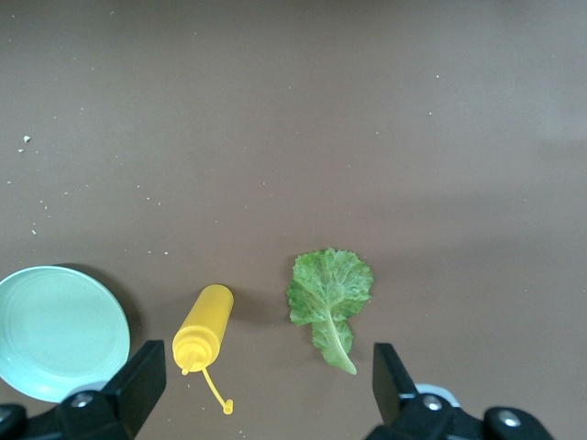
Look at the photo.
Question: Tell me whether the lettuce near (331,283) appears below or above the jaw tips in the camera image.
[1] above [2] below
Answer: [1] above

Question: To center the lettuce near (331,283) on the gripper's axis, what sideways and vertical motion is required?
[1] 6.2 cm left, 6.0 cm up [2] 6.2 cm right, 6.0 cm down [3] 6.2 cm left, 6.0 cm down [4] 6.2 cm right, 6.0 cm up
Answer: [2] 6.2 cm right, 6.0 cm down

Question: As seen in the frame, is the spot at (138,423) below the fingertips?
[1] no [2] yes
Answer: [2] yes

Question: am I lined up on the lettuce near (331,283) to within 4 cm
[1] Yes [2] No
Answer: [2] No

